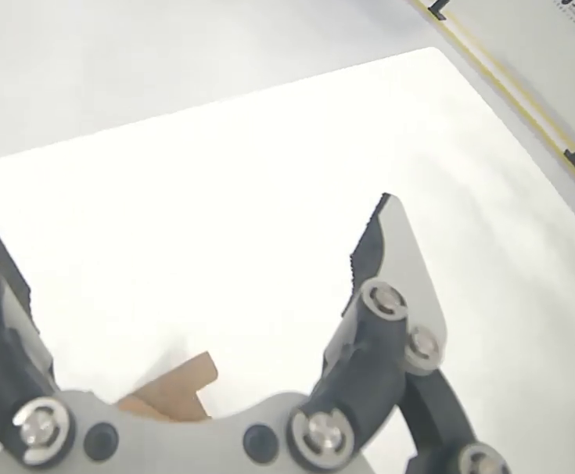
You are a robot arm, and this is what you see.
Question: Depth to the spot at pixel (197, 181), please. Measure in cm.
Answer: Its depth is about 34.5 cm.

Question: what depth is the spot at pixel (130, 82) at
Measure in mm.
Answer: 1086 mm, roughly.

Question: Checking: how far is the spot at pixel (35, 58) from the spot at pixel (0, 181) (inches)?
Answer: They're about 39.0 in apart.

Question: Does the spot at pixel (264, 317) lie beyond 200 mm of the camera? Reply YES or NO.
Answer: YES.

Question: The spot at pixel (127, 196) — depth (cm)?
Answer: Close to 29.5 cm.

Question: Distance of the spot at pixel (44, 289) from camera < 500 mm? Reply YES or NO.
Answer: YES.

